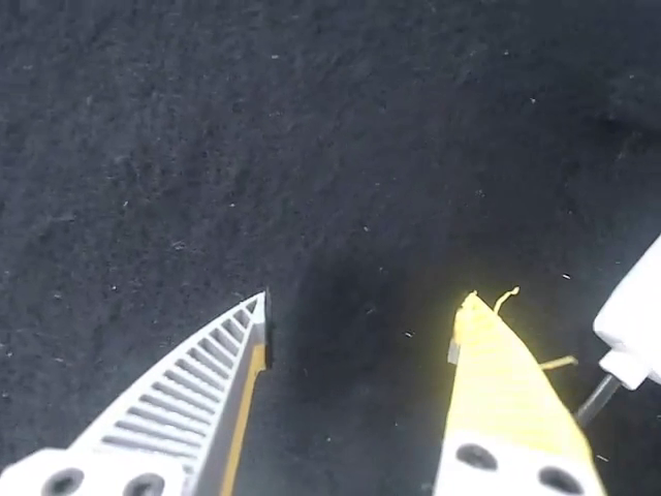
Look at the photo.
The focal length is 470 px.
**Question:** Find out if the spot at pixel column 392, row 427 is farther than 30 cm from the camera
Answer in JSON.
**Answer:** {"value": false}

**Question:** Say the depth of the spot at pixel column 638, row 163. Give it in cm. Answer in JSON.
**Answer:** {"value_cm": 15.0}

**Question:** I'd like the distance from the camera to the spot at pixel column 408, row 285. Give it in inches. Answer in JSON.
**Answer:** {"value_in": 5.8}

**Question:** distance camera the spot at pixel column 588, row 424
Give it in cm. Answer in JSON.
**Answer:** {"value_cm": 14.8}

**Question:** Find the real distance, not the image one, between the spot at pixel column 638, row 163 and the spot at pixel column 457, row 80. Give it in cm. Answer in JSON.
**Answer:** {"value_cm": 6.4}

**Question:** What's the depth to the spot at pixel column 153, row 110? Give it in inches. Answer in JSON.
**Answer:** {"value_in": 5.7}

